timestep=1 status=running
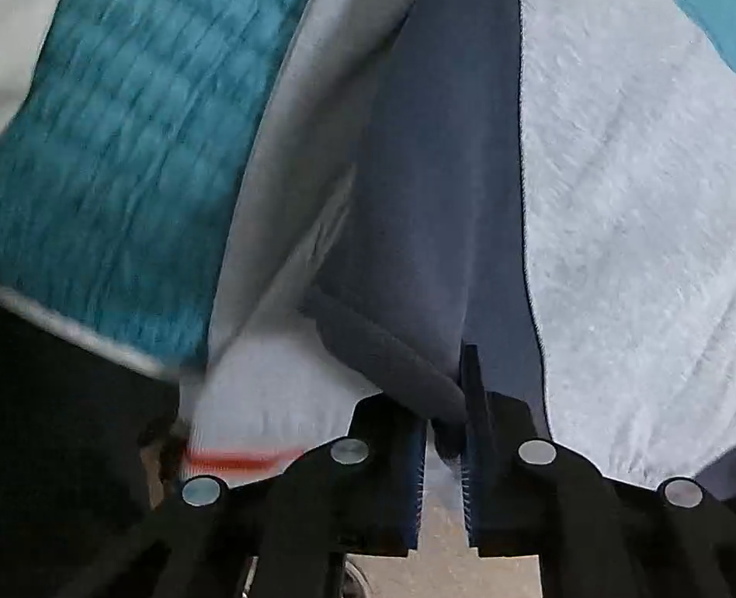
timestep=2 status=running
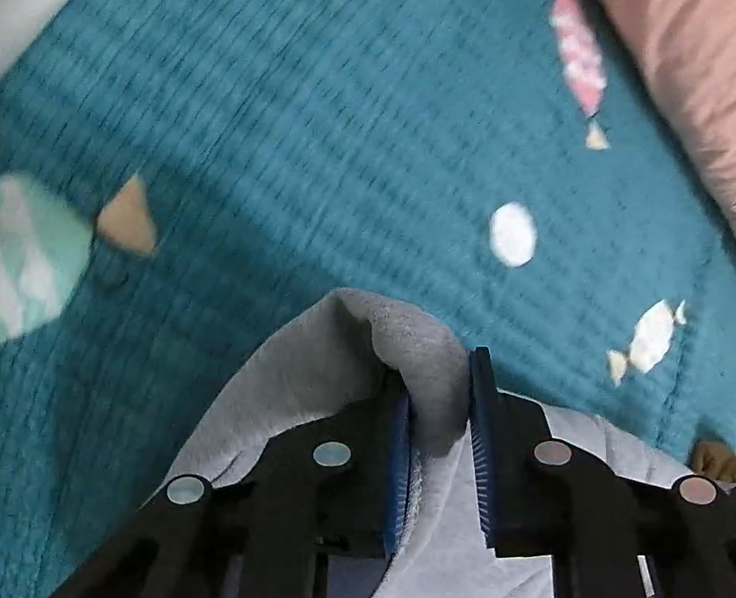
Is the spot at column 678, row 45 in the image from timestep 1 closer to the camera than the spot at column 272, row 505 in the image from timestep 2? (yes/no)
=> No
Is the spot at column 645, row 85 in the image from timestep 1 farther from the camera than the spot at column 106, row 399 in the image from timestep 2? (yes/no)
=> No
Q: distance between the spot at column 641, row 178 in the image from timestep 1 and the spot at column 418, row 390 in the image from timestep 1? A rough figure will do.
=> 14 centimetres
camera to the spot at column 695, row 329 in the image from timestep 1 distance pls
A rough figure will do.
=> 19 centimetres
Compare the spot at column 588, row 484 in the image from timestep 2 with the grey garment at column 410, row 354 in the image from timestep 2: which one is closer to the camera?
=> The spot at column 588, row 484 in the image from timestep 2
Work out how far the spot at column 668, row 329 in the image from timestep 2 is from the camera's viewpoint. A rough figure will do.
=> 43 centimetres
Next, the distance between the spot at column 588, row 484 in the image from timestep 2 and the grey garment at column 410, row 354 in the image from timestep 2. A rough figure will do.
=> 5 centimetres
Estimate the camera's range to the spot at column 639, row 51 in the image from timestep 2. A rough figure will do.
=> 30 centimetres
